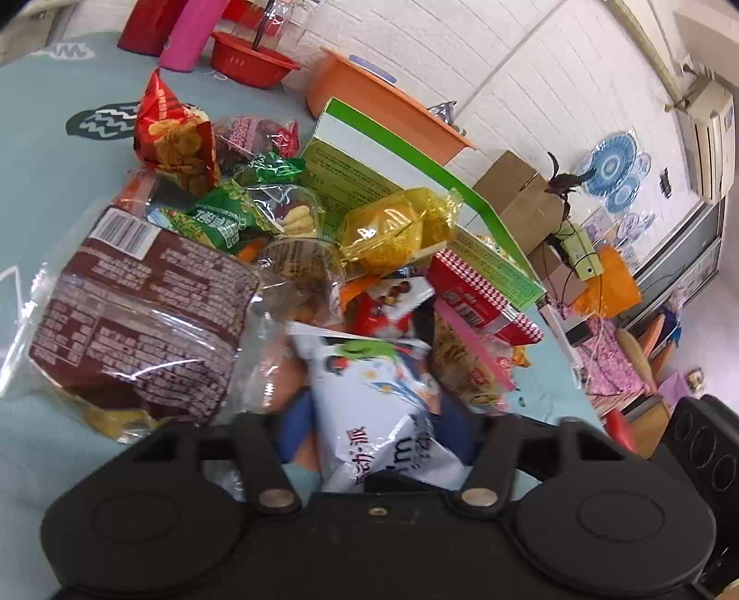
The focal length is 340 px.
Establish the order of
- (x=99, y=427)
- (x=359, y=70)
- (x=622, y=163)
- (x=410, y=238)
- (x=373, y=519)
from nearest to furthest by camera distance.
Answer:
(x=373, y=519), (x=99, y=427), (x=410, y=238), (x=359, y=70), (x=622, y=163)

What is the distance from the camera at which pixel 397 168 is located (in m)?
0.431

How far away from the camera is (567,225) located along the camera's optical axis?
3.220 feet

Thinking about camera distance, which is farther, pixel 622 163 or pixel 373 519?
pixel 622 163

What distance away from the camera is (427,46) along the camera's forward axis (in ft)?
1.914

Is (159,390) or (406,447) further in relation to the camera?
(406,447)

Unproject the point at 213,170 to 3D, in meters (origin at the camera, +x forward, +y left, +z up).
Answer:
(0.169, 0.095, 0.084)

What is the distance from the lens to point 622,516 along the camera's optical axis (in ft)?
0.151

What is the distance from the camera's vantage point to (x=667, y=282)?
203.1cm

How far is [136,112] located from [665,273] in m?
2.894

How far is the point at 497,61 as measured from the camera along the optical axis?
63.6cm

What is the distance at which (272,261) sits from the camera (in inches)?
6.40

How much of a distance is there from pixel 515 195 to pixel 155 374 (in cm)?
92.3

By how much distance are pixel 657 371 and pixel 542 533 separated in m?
3.513

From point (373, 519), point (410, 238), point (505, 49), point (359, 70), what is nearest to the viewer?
point (373, 519)

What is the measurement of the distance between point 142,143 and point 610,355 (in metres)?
1.576

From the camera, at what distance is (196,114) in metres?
0.158

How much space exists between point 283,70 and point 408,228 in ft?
1.647

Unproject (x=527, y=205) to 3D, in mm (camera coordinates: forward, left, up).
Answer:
(851, -411, 306)

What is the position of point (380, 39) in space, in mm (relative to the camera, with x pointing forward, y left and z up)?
(552, -4, 585)

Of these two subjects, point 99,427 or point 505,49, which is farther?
point 505,49

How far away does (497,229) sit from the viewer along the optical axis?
43.6 cm

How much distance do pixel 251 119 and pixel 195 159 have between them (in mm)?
106
